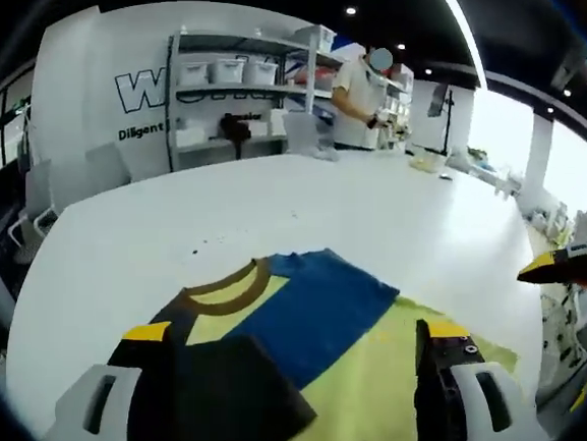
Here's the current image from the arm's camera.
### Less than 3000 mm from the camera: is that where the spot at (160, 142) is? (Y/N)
Y.

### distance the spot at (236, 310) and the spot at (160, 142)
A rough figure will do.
Around 2380 mm.

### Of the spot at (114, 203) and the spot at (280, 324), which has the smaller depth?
The spot at (280, 324).

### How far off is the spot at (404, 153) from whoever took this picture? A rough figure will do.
Around 1618 mm.

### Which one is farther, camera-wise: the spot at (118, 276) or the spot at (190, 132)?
The spot at (190, 132).

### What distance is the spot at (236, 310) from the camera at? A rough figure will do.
Around 246 mm.

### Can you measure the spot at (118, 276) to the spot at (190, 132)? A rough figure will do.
Around 1719 mm.

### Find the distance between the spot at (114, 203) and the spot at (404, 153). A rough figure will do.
Around 1954 mm.

